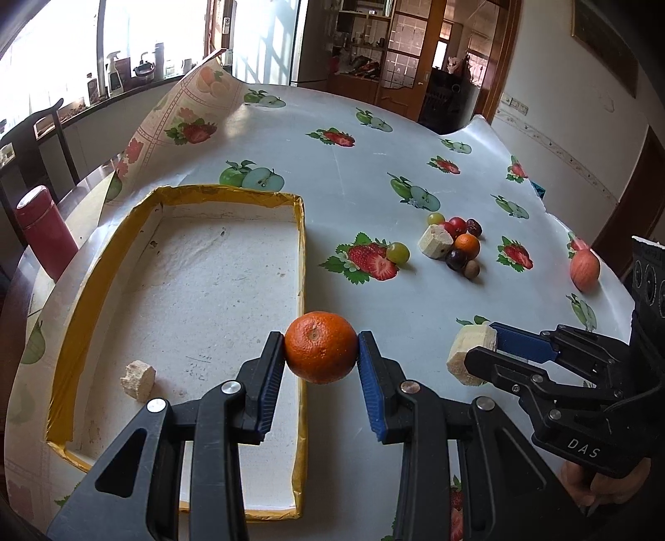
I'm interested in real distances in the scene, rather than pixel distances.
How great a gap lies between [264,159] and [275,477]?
384 mm

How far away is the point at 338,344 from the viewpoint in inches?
4.22

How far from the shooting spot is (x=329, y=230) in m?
0.302

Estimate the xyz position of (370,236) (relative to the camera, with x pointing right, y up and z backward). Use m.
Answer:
(0.062, 0.045, -0.307)

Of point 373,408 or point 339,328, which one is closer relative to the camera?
point 373,408

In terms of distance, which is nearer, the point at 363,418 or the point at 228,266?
the point at 363,418

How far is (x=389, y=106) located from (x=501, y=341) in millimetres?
2500

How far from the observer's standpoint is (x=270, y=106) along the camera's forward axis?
43.7 cm

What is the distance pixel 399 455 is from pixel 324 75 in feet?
6.975

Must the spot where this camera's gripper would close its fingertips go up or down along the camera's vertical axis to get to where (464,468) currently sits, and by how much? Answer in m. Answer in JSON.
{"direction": "down", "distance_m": 0.025}

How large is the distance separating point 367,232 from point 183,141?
0.342 meters

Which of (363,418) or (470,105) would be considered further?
(470,105)

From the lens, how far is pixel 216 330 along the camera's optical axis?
199 mm

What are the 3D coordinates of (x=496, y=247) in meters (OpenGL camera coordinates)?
(0.271, 0.040, -0.322)

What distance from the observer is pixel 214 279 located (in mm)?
233

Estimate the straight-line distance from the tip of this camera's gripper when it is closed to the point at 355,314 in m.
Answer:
0.104

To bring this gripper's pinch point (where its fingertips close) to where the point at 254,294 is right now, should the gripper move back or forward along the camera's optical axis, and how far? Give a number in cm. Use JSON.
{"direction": "forward", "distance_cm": 9.7}

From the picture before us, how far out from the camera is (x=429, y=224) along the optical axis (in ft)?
1.083

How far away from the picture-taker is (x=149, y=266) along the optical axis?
0.229 metres

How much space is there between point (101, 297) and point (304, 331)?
0.201m

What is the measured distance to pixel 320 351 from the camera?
105 millimetres

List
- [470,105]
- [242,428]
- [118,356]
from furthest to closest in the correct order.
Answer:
[470,105]
[118,356]
[242,428]

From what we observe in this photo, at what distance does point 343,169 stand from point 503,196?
0.375 metres

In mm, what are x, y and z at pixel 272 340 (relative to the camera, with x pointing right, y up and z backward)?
(-21, -30, -110)

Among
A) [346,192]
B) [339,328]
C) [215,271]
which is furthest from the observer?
[346,192]

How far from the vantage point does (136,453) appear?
0.047 meters

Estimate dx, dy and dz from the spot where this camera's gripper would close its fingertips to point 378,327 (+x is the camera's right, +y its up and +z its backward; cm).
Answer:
(5.4, -1.4, -9.1)
